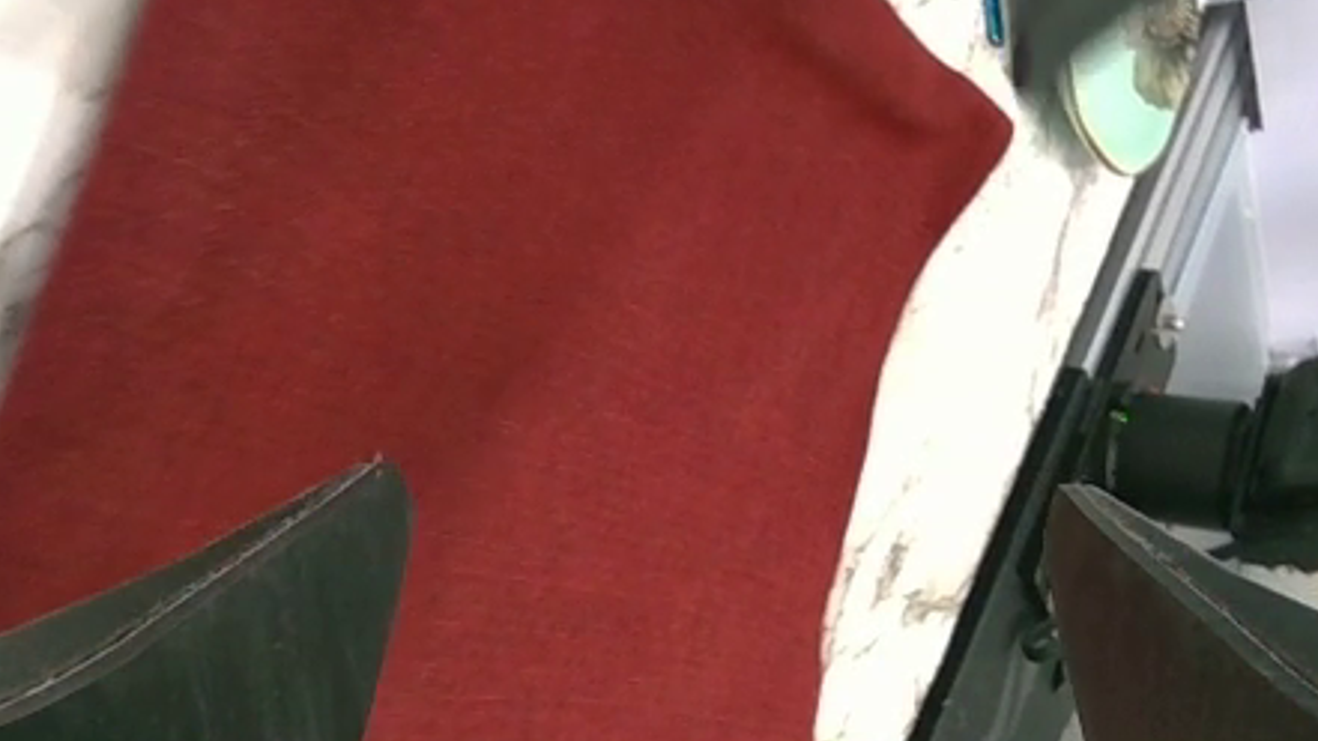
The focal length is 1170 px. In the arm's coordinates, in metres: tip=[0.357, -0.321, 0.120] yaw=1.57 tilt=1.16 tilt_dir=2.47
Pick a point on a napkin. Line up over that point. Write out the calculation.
Napkin: at (491, 291)
Spot straight below the gripper: (283, 449)
Error right in the image ≈ 0.048 m
Error up in the image ≈ 0.027 m
Image right, in the arm's axes = (cos(yaw), sin(yaw)) = (cos(1.57), sin(1.57)) = (0.001, 1.000)
Image up, in the arm's axes = (-sin(yaw), cos(yaw)) = (-1.000, 0.001)
Move = error right × image right + error up × image up = 0.048 × (0.001, 1.000) + 0.027 × (-1.000, 0.001) = (-0.027, 0.048) m
New position = tip + move = (0.357, -0.321) + (-0.027, 0.048) = (0.330, -0.273) m
Length of the move = √((-0.027)² + 0.048²) = 0.055 m
Lined up before moving (within 0.02 m)? 0.055 ≥ 0.02, so no
